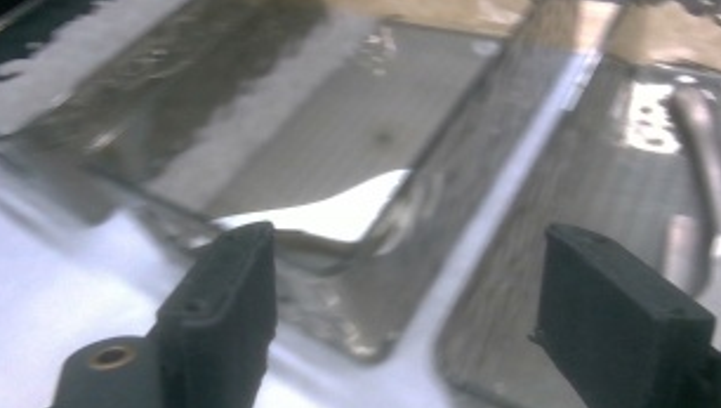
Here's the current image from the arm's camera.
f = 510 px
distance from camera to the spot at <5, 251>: 32.2 centimetres
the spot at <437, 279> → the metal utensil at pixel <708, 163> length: 14.9 centimetres
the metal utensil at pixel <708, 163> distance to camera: 25.5 centimetres
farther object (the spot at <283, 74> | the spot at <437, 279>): The spot at <283, 74>
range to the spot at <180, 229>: 23.8 centimetres
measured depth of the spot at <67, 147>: 28.9 centimetres
